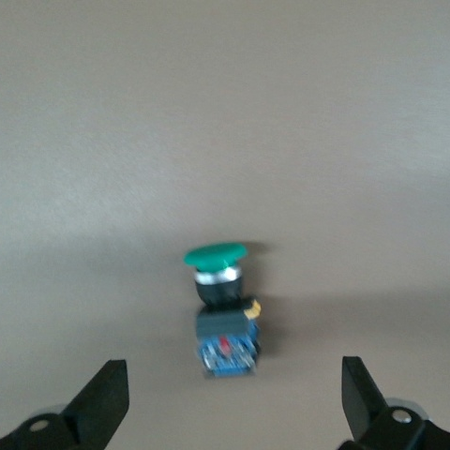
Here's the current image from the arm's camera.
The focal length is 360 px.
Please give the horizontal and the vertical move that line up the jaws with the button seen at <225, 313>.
1.0cm to the left and 0.7cm up.
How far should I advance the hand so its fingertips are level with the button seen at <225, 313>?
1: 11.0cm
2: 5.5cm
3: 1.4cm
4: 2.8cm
2: 5.5cm
